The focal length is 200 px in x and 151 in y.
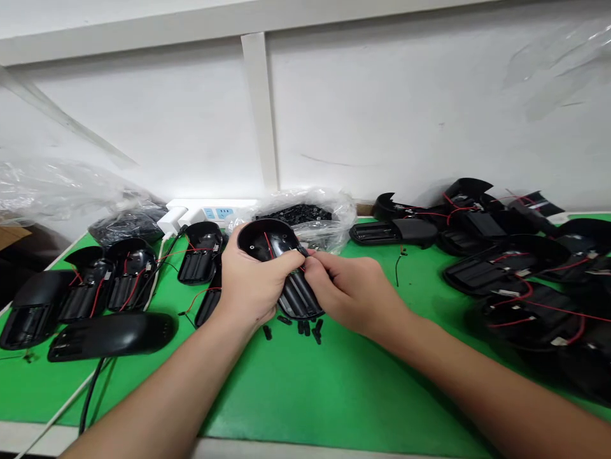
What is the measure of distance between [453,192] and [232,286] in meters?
0.398

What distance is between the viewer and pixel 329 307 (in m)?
0.180

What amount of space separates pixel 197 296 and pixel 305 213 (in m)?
0.256

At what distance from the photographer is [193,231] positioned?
1.062ft

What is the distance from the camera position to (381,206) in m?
0.377

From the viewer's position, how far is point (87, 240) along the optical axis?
34.8 centimetres

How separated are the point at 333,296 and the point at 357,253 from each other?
19.1 cm

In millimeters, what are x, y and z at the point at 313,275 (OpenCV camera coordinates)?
(6, 56, 189)

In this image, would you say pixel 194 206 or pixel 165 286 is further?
pixel 194 206

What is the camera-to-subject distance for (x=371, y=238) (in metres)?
0.349

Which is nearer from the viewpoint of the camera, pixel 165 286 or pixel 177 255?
pixel 165 286

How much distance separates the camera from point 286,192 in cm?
36.3

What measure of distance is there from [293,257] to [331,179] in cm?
25.1

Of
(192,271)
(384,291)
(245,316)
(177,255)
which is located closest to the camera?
(245,316)

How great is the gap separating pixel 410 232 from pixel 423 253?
6.4cm

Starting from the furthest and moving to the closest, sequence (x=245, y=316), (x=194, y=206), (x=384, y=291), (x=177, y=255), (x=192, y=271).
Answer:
1. (x=194, y=206)
2. (x=177, y=255)
3. (x=192, y=271)
4. (x=384, y=291)
5. (x=245, y=316)

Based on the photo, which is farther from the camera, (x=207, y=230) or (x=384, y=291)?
(x=207, y=230)

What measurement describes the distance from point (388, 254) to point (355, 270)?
0.192m

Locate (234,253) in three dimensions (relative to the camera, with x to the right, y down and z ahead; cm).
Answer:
(-7.4, 3.3, 20.0)

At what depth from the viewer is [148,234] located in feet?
1.031

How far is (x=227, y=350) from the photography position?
0.167m

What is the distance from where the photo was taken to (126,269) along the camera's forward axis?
28.4cm

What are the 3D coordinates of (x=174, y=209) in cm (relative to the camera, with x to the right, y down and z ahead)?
(-25.4, -5.1, 35.1)
